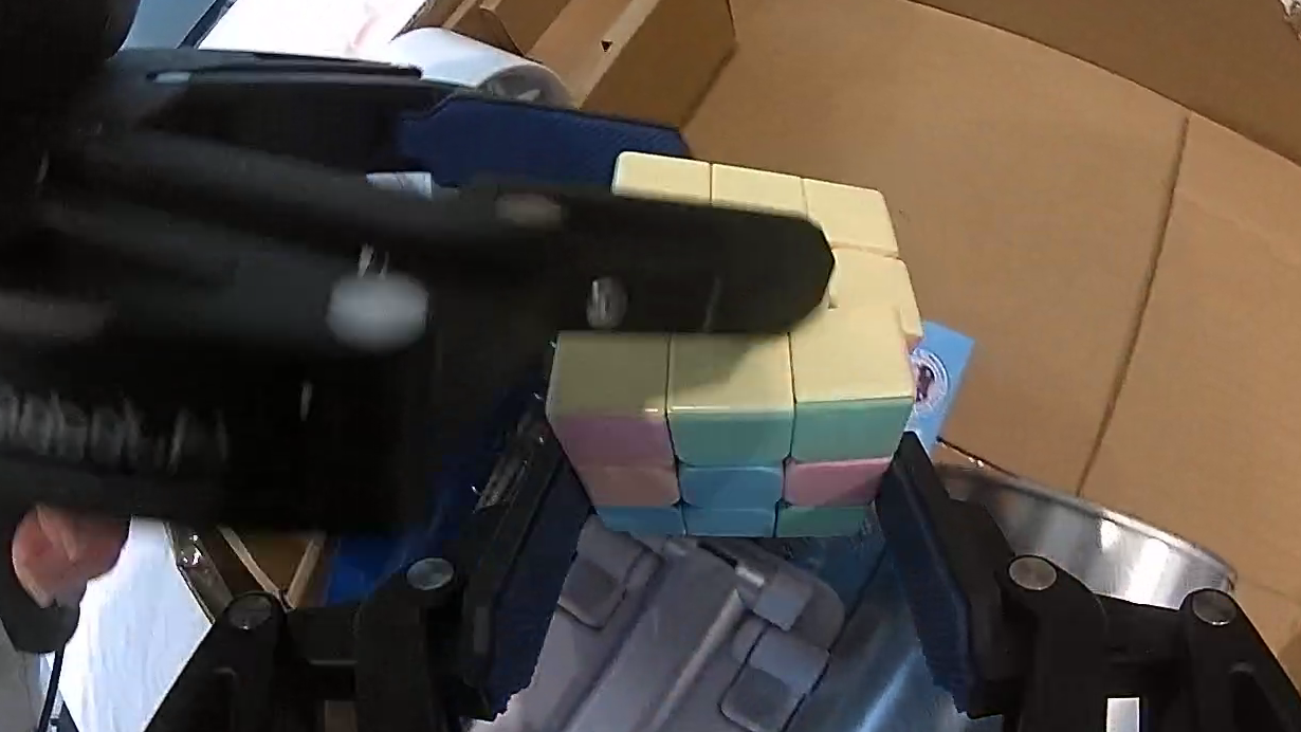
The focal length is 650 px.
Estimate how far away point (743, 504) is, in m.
0.12
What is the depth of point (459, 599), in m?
0.07
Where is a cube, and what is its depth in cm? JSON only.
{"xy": [849, 364], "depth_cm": 10.0}
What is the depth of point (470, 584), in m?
0.07
